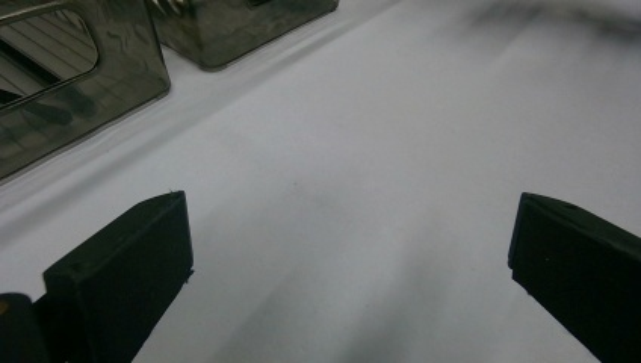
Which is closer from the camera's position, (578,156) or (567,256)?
(567,256)

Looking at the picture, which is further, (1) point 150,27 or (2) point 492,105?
(2) point 492,105

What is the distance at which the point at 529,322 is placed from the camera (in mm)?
129

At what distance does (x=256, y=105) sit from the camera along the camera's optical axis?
19.8cm

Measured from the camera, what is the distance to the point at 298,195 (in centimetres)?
15.8

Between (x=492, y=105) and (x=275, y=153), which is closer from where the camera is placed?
(x=275, y=153)

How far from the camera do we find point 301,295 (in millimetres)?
127

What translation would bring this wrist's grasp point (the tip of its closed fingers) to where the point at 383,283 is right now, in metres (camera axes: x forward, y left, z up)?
(0.021, -0.016, -0.036)

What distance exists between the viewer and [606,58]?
0.917 ft

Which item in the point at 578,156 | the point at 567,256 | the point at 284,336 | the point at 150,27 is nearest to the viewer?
the point at 567,256

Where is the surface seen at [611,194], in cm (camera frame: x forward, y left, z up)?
(17.8, -16.0, -0.8)

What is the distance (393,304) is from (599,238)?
0.080 meters

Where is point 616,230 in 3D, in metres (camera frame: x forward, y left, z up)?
(0.066, -0.060, -0.010)

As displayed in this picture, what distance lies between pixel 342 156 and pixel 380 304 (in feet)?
0.261

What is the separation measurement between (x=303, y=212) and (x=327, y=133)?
56 millimetres

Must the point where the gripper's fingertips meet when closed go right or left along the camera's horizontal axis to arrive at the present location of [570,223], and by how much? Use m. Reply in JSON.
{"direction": "right", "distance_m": 0.042}

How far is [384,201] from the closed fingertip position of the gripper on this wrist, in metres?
0.053

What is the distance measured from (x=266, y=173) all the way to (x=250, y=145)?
2.1cm

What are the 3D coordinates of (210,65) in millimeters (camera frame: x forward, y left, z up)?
(211, 70, 74)

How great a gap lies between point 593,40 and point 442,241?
0.965ft

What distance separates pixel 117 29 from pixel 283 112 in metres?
0.091

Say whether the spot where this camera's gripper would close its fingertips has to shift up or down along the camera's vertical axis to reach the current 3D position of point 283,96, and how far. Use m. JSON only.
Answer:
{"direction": "up", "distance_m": 0.060}

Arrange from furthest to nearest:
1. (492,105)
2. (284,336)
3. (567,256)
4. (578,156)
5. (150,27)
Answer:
(492,105) > (578,156) > (150,27) > (284,336) > (567,256)

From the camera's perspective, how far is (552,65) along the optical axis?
263 mm

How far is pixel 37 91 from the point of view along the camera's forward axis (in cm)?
14.3

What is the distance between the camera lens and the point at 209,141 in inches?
6.90

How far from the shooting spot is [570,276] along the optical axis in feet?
0.225
